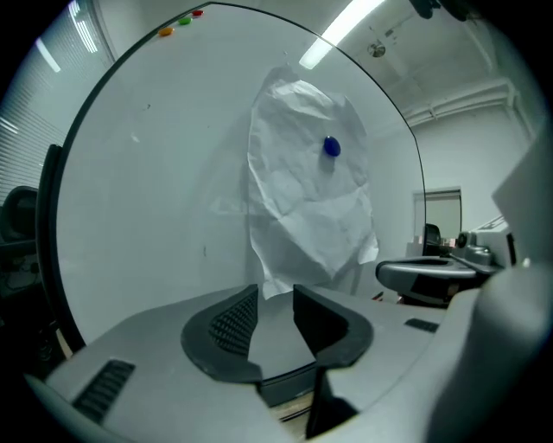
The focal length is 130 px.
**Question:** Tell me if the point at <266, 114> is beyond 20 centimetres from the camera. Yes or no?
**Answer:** no

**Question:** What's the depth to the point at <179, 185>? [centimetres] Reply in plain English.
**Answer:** From the viewpoint of this photo, the point at <179, 185> is 9.6 centimetres away.

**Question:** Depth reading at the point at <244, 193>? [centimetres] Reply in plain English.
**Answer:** The point at <244, 193> appears at a camera distance of 11.9 centimetres.

